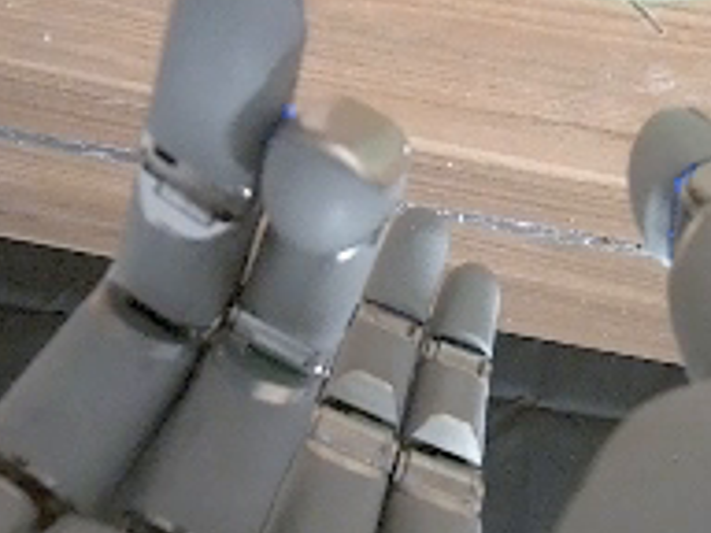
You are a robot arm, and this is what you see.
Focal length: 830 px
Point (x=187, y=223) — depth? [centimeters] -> 10.3 cm
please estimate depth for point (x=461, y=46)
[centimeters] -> 27.1 cm
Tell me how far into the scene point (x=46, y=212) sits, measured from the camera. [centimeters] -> 56.2 cm
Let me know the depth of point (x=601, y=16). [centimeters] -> 24.3 cm
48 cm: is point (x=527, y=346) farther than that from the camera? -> Yep
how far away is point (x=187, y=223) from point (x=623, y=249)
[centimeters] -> 35.5 cm
